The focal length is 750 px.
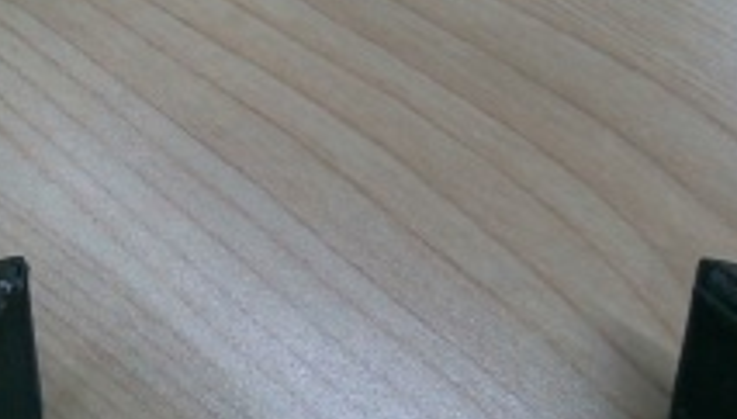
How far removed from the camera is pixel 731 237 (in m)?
0.120

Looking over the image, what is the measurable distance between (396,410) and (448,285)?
0.067 feet

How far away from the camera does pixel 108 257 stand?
0.356 feet

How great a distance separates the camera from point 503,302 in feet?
0.363

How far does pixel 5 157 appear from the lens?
11.6 cm

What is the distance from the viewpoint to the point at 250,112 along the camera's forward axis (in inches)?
4.90

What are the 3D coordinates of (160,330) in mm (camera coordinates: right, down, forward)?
(-30, 17, 104)

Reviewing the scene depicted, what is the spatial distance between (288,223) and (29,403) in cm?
4.5

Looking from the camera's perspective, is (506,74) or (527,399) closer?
(527,399)

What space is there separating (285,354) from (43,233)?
42mm

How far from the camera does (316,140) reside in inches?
4.83

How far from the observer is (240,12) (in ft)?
0.446

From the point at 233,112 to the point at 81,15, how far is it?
36 millimetres

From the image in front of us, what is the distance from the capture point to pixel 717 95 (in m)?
0.134

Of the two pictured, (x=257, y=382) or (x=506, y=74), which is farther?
(x=506, y=74)

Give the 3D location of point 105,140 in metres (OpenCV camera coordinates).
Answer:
(-0.043, -0.011, 0.119)

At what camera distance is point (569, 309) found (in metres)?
0.111

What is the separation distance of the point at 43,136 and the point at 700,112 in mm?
109

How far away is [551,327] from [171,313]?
2.14 inches

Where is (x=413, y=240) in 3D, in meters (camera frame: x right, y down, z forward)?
(0.006, 0.005, 0.115)
